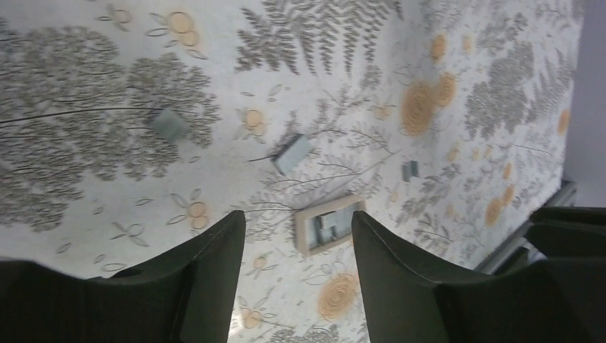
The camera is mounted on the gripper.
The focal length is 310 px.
Query: Give the depth of the spot at 226,52 relative to the camera.
a. 16 cm
b. 24 cm
Result: a.
Query: Tell me the distance from the viewpoint to the spot at 244,63.
a. 17 cm
b. 25 cm
Result: a.
Query: distance camera the spot at 289,243
a. 42 cm
b. 21 cm
Result: b.
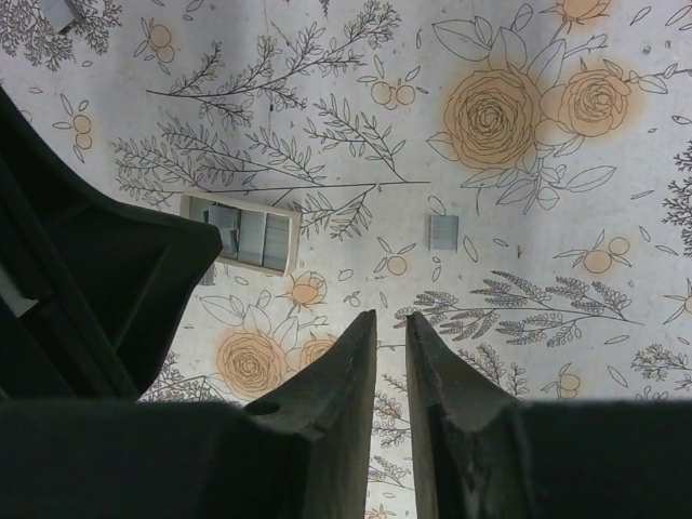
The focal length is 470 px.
Query: Give the depth of the spot at 550,257 relative to the camera.
a. 13 cm
b. 20 cm
c. 8 cm
Result: b.
Query: Tell me the distance from the viewpoint to the spot at 377,498.
a. 25 cm
b. 18 cm
c. 37 cm
d. 54 cm
Result: a.
Query: distance camera the spot at 180,256
a. 28 cm
b. 11 cm
c. 18 cm
Result: c.
